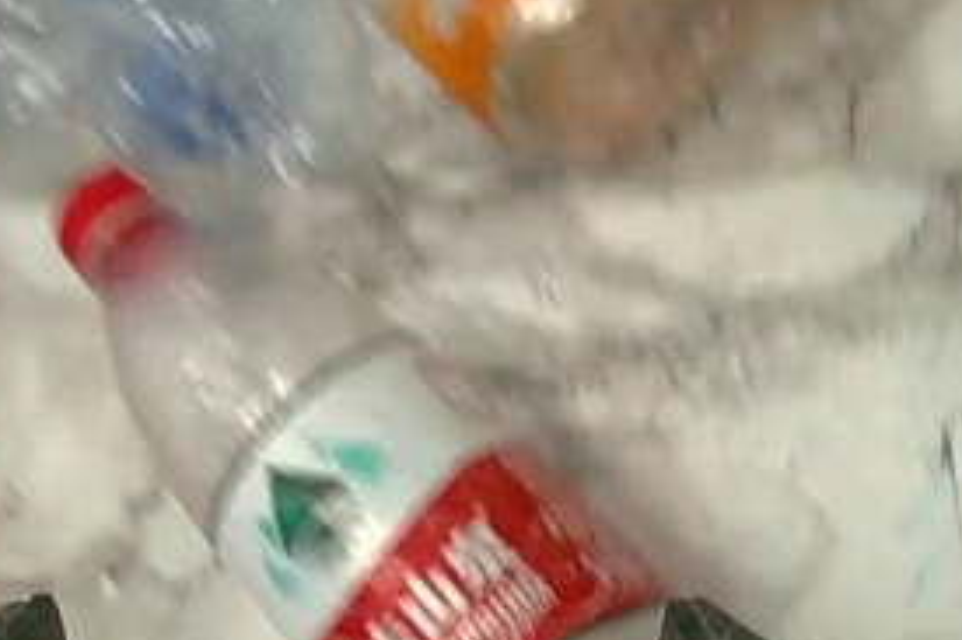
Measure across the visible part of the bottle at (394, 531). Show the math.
Actual size ~ 6.2 cm
Opposite edges: (287, 634), (498, 434)
Apparent size = sqrt((498 - 287)**2 + (634 - 434)**2) = 291 px
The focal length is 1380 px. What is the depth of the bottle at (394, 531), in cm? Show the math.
Distance from the camera = focal length * actual size / apparent size = 1380 * 6.2 / 291 = 29.4 cm
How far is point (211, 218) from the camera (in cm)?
36.7
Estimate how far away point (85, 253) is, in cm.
35.0
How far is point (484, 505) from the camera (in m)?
0.27
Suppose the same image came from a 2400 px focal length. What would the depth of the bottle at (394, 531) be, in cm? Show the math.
Distance from the camera = focal length * actual size / apparent size = 2400 * 6.2 / 291 = 51.1 cm
